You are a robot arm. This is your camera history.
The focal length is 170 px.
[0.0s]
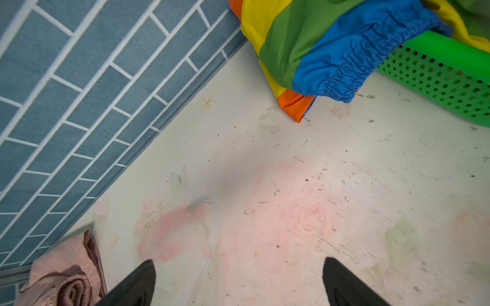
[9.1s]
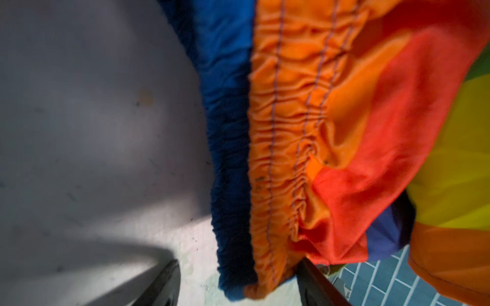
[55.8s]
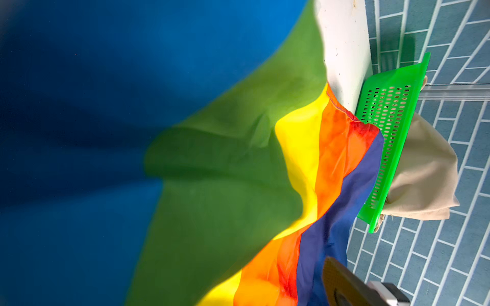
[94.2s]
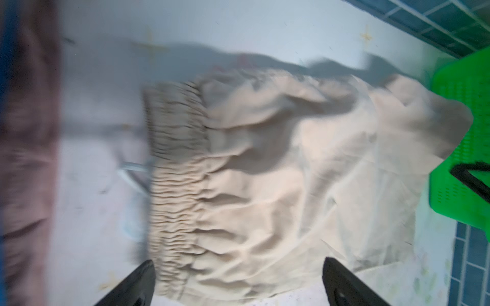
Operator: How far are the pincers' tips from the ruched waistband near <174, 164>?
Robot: 98 mm
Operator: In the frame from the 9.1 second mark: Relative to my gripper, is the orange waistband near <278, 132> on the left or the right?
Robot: right
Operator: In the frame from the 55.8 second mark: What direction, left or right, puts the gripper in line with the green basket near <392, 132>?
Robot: right
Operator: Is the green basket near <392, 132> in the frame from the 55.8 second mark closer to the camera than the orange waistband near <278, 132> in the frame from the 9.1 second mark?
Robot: no
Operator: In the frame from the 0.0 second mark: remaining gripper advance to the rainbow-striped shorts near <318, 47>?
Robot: 133 mm
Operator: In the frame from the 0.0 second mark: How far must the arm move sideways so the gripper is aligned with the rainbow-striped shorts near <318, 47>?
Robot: 79 mm right
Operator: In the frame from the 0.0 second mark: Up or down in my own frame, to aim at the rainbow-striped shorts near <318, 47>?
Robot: up
